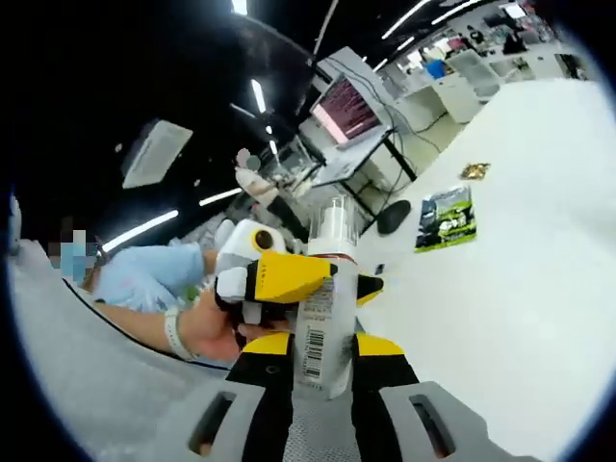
For the spot at (371, 98) and the spot at (325, 341), how much farther from the camera is the first? Use millimetres.

418 millimeters

For the spot at (381, 157) and the spot at (344, 115), how much farther from the camera is the first? Use millimetres.

1147 millimeters

For the spot at (163, 170) and the spot at (446, 259), how much farther from the camera is the first? Use millimetres.

1882 millimeters

what is distance of the spot at (394, 354) to the camera
Use millimetres.

78 millimeters

need distance the spot at (163, 170) to the spot at (371, 98)
Use millimetres.

2988 millimeters

I'd like to know the distance between the spot at (381, 157) and the spot at (446, 259). Use millimetres.

1789 millimeters

What distance separates the spot at (344, 115) from the spot at (394, 354)? Use millimetres.

768 millimeters

